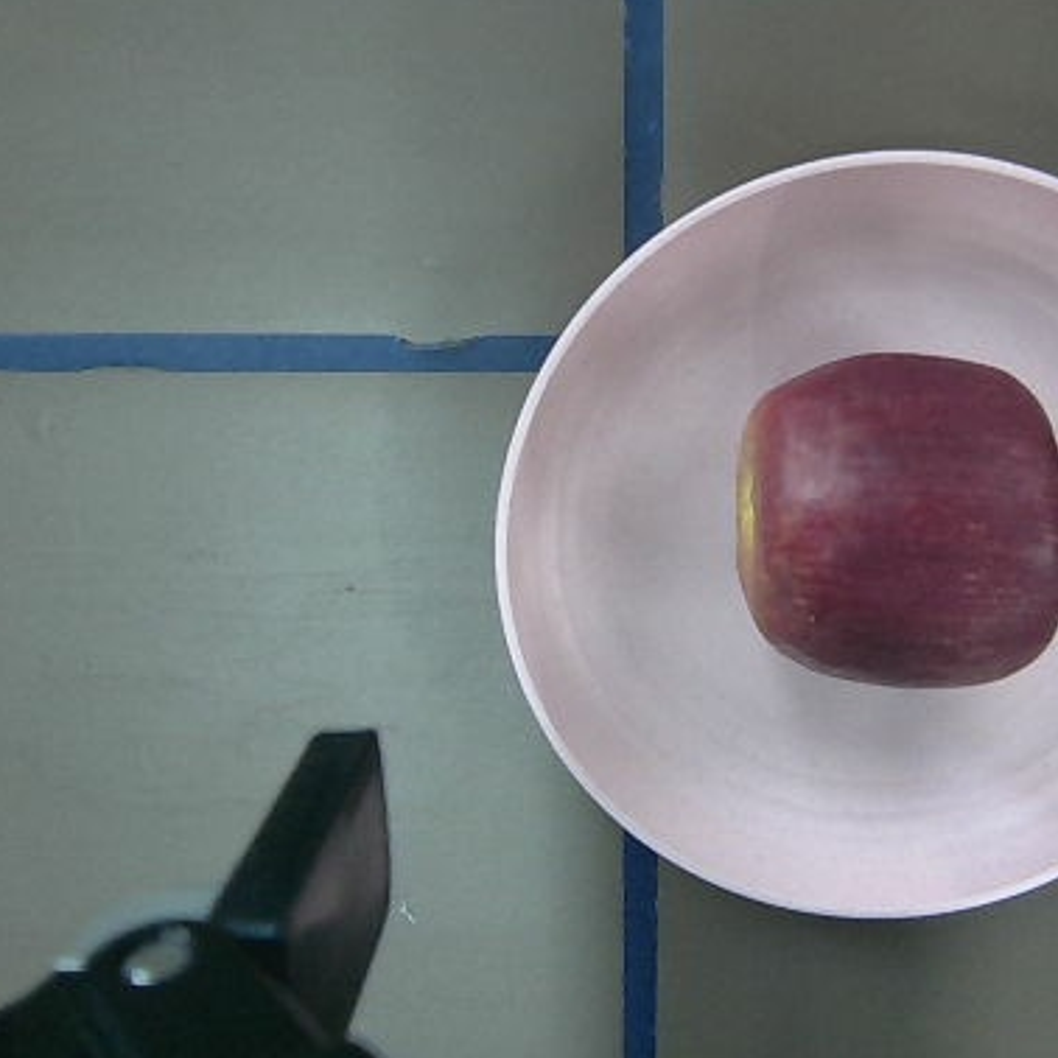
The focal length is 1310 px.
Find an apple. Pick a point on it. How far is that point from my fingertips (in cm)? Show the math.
Where the fingertips would meet: at (775, 766), depth ~ 15.9 cm
Apple: at (902, 488), depth ~ 26.5 cm
Forward = object depth - fingertip depth = 26.5 - 15.9 = 10.6 cm
Right of the fingertips ~ 3.3 cm
Down from the fingertips ~ -3.1 cm
Straight-line distance = sqrt(forward**2 + right**2 + down**2) = sqrt(10.6**2 + 3.3**2 + (-3.1)**2) = 11.5 cm
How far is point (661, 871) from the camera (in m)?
0.38
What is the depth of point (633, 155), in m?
0.33
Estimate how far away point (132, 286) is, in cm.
33.4
